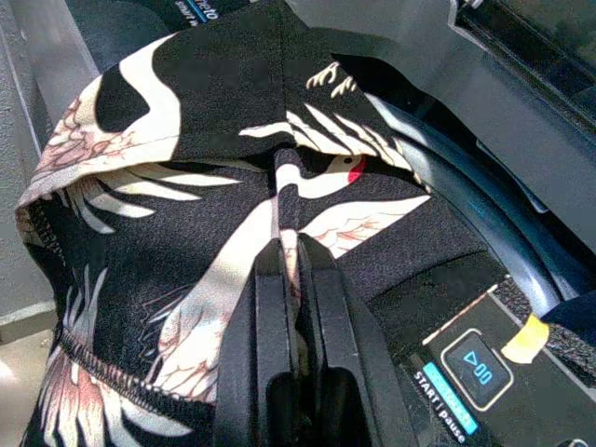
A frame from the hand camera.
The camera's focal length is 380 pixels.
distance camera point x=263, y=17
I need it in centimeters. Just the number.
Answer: 16.9
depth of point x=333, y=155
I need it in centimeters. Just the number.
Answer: 14.2
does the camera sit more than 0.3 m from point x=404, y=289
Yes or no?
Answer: No.
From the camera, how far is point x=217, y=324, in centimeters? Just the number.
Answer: 10.9
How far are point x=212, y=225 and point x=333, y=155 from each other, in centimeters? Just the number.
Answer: 5.2
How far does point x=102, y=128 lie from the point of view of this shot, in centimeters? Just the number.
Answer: 14.1
